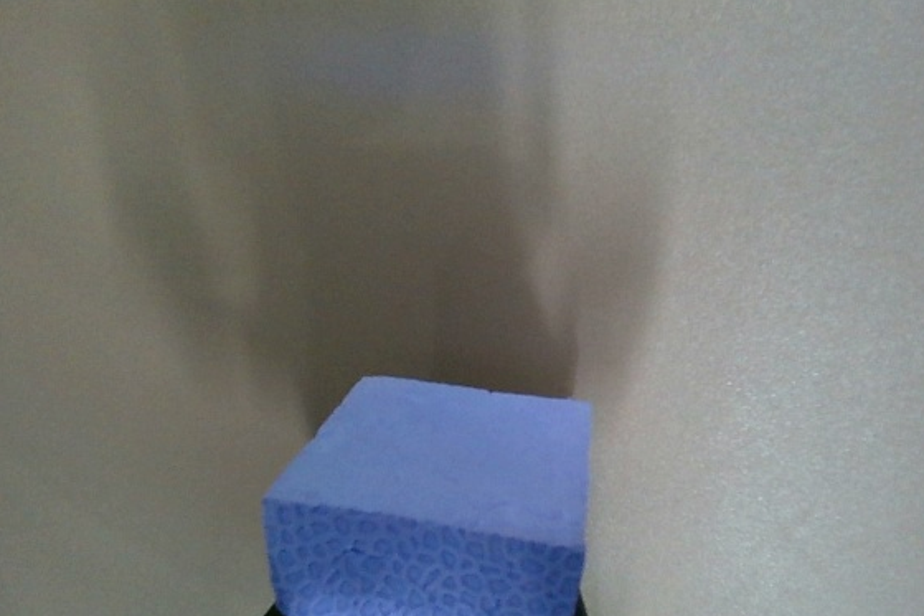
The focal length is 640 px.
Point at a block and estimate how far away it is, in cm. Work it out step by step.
Position in the image: (426, 521)
Edges: (267, 552), (577, 591)
Size in pixels = sqrt((577 - 267)**2 + (591 - 552)**2) = 312 px
Physical size ~ 5.6 cm
Depth = focal length * physical size / size in pixels = 640 * 5.6 / 312 = 11.5 cm
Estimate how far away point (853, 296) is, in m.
0.152
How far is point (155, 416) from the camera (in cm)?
20.6
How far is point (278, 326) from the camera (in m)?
0.185
